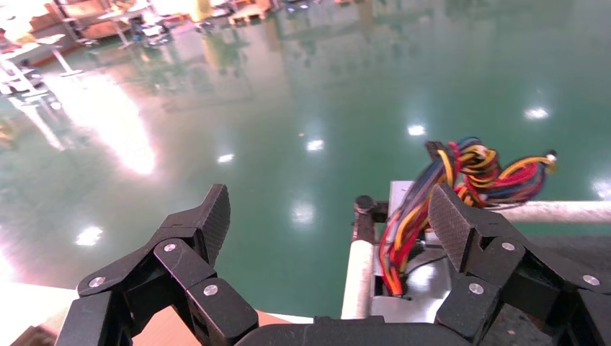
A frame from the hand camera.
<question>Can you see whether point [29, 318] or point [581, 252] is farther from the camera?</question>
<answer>It would be point [29, 318].</answer>
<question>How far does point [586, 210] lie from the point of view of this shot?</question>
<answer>It's about 392 millimetres away.</answer>
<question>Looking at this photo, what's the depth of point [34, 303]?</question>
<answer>Close to 789 millimetres.</answer>
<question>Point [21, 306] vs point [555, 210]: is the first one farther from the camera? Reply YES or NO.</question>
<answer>YES</answer>
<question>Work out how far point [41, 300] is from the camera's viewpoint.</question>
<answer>Maybe 790 millimetres.</answer>
